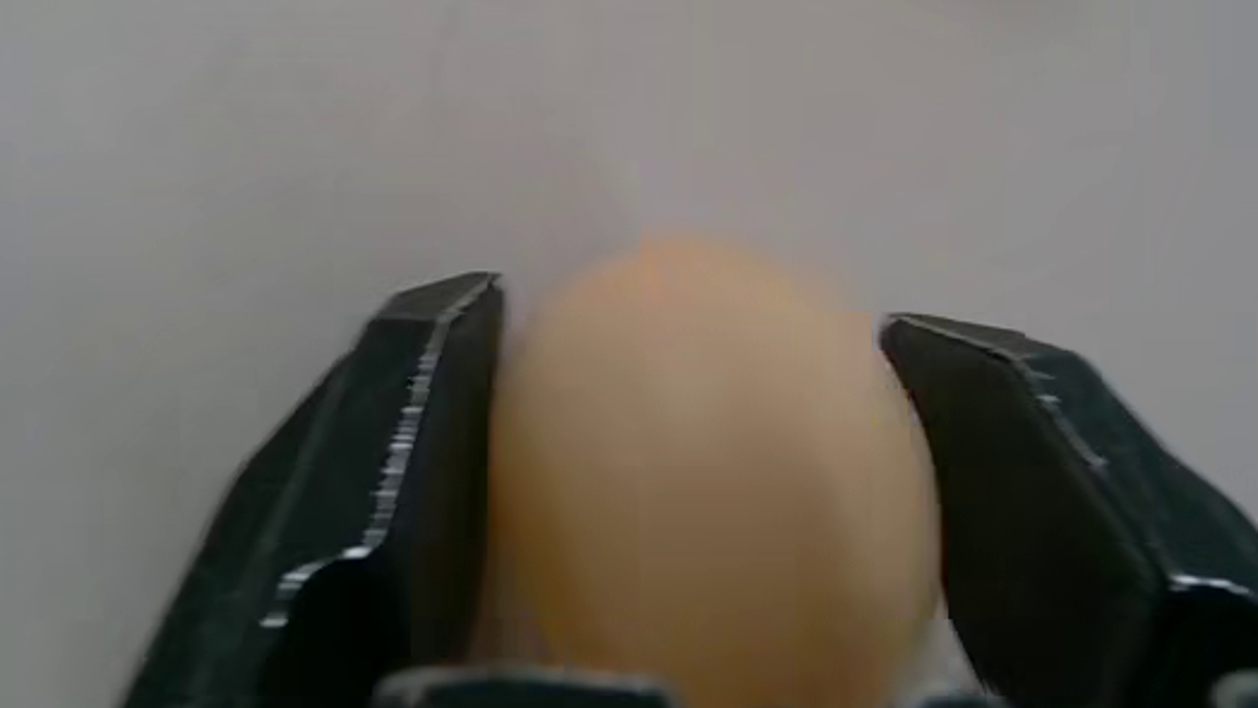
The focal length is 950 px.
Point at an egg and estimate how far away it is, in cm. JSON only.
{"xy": [719, 514], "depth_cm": 7.4}
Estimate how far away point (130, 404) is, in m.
0.09
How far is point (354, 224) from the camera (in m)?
0.10
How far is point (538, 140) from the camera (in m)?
0.12
